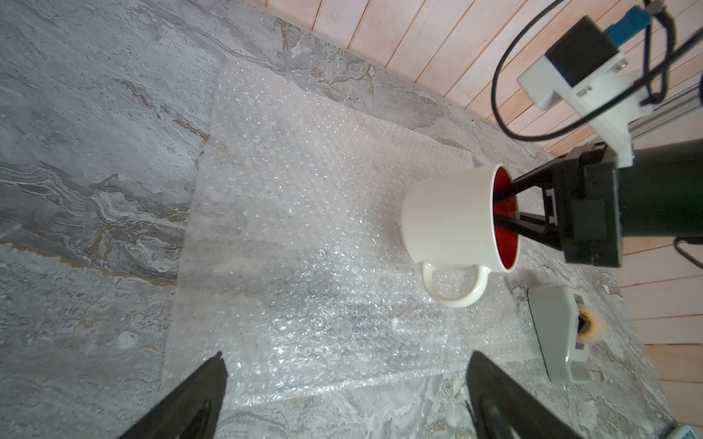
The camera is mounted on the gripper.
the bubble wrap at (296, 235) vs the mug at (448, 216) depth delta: 3.2 centimeters
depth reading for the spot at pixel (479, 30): 39.9 centimeters
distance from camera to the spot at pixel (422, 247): 22.3 centimeters
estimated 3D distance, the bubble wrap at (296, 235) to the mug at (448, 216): 13.6 centimeters
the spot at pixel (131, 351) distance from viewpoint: 15.7 centimeters
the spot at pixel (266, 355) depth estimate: 18.8 centimeters
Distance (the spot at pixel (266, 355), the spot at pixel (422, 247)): 15.4 centimeters
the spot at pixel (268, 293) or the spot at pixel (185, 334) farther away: The spot at pixel (268, 293)
